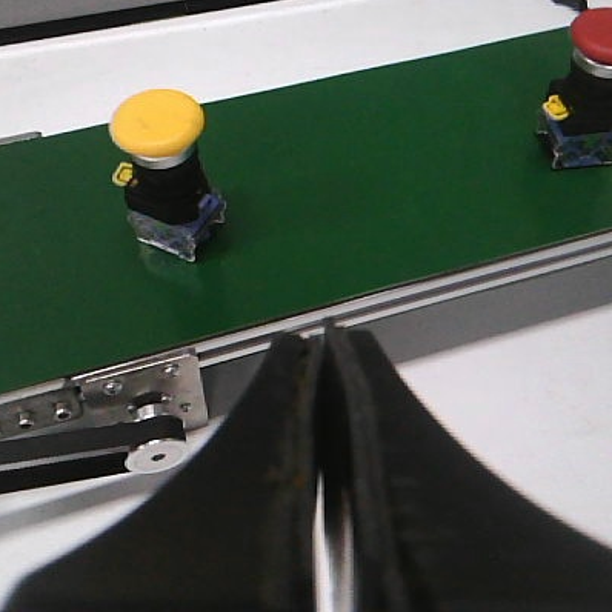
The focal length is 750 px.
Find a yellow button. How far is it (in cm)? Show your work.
Location: (157, 123)
Edge pixels: (109, 123), (203, 123)
Apparent size = 203 - 109 = 94 px
Real size ~ 3.7 cm
Distance = focal length * real size / apparent size = 750 * 3.7 / 94 = 29.5 cm
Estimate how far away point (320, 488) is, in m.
0.114
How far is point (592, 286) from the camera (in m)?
0.409
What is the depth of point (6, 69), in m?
0.546
